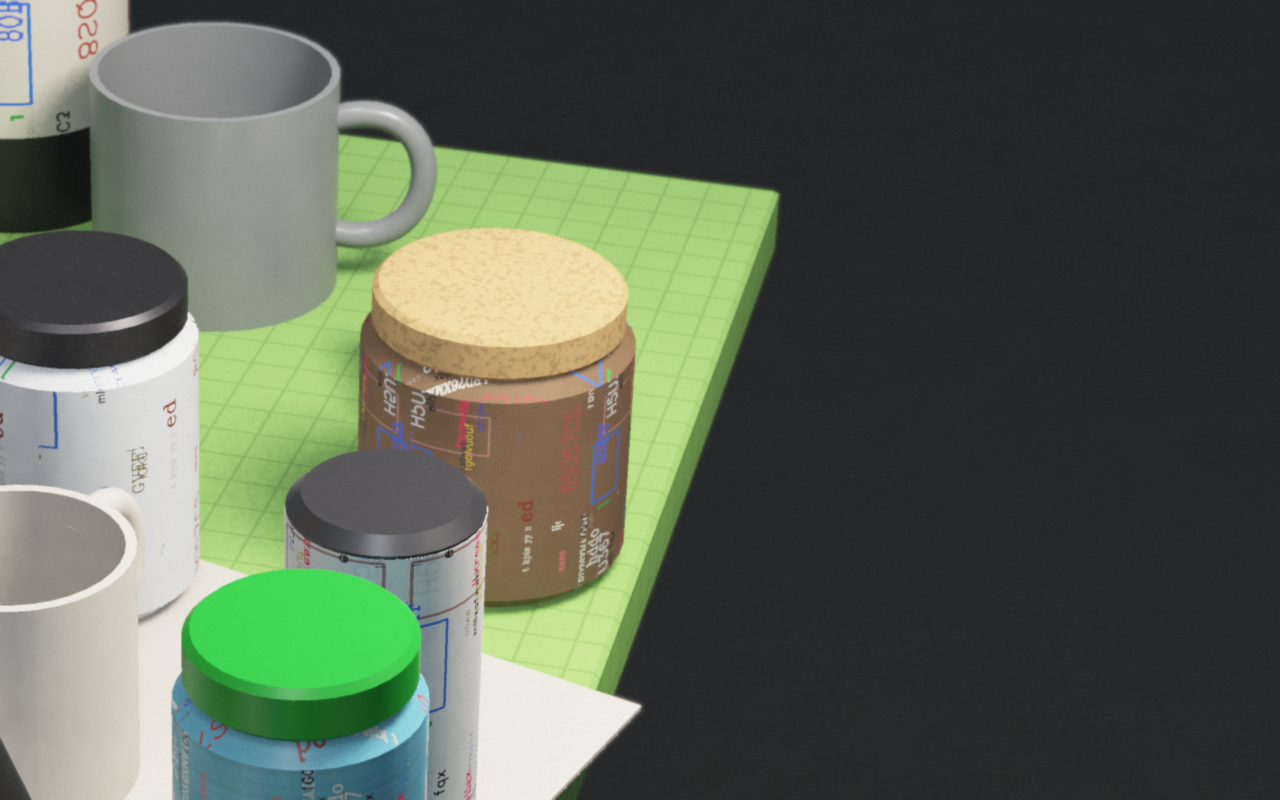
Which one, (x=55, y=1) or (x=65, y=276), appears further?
(x=55, y=1)

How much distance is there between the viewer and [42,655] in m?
0.967

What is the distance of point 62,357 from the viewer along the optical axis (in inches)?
40.98

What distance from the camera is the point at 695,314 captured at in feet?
4.292

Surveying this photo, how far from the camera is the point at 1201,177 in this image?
352.1cm

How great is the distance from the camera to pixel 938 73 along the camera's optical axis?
12.202 ft

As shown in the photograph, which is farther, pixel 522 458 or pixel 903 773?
pixel 903 773

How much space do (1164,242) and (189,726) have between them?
103.88 inches

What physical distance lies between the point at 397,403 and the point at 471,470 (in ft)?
0.103

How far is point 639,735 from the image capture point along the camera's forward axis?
2.584 metres

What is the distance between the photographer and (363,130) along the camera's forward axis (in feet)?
11.509

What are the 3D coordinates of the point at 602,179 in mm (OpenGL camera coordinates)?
(-15, 89, -1409)

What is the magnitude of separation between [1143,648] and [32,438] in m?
1.784

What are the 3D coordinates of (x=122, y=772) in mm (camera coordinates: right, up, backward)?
(-150, -108, -1008)

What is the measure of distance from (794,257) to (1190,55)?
714mm

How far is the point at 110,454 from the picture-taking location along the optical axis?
1057mm

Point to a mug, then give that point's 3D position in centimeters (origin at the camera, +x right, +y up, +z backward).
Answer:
(239, 171), at (-14.3, 8.2, -124.5)

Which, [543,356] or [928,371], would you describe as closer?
[543,356]
